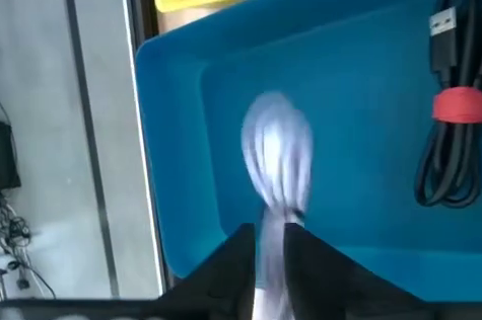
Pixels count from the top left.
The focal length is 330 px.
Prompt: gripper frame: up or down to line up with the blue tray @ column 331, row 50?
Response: Go up.

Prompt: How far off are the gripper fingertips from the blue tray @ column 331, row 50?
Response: 176 millimetres from the fingertips.

